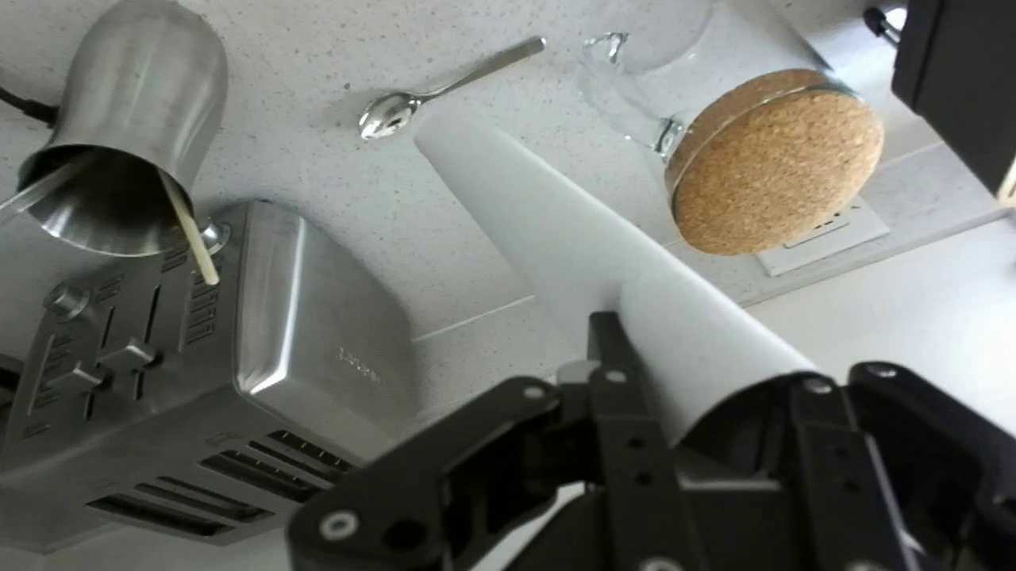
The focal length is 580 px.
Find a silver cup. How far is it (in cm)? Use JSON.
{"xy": [143, 104], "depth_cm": 33.6}
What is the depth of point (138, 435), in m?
0.42
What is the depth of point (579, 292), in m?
0.17
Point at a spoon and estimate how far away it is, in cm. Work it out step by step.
Pixel: (393, 108)
Opposite edges: (360, 128), (542, 37)
Size in pixels = sqrt((542 - 360)^2 + (128 - 37)^2) = 203 px
Real size: about 15.9 cm
Depth = focal length * real size / size in pixels = 580 * 15.9 / 203 = 45.4 cm
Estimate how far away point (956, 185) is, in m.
0.60
